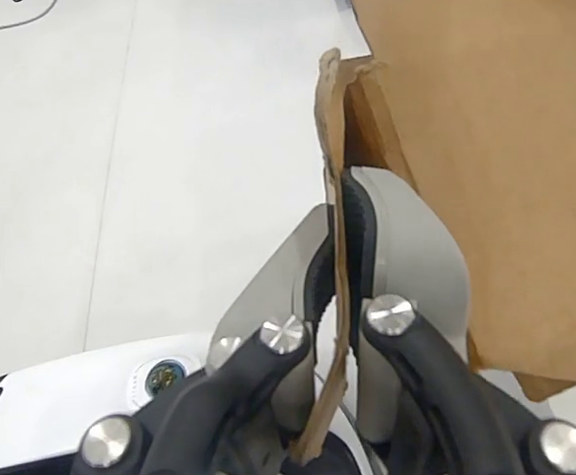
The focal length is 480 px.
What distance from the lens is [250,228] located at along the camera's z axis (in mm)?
1117

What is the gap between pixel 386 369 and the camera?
0.086 metres

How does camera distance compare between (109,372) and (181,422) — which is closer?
(181,422)

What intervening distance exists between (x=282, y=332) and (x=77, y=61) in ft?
6.284

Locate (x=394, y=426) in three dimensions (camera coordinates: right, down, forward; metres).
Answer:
(0.020, 0.034, 0.088)

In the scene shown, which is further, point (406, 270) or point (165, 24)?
point (165, 24)

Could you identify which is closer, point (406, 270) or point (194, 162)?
point (406, 270)

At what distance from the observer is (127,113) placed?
1474 millimetres

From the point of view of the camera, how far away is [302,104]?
1.270 m

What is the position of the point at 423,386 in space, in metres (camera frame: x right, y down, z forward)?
(0.023, 0.024, 0.077)

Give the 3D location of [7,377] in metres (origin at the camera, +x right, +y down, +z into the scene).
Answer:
(-0.381, 0.191, 0.682)

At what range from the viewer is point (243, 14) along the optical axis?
5.161 ft

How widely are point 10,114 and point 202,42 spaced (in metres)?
0.728

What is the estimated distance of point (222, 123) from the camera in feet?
4.348

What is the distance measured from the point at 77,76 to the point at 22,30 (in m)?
0.566

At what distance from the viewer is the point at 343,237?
4.70 inches

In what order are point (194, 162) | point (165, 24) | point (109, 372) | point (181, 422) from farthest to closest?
point (165, 24) → point (194, 162) → point (109, 372) → point (181, 422)

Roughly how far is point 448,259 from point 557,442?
0.041 m

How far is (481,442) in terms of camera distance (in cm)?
6.6

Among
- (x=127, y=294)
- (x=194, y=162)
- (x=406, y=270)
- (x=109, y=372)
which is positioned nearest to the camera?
(x=406, y=270)

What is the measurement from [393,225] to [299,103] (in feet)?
4.033

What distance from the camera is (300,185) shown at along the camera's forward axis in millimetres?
1136

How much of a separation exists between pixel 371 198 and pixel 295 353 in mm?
42
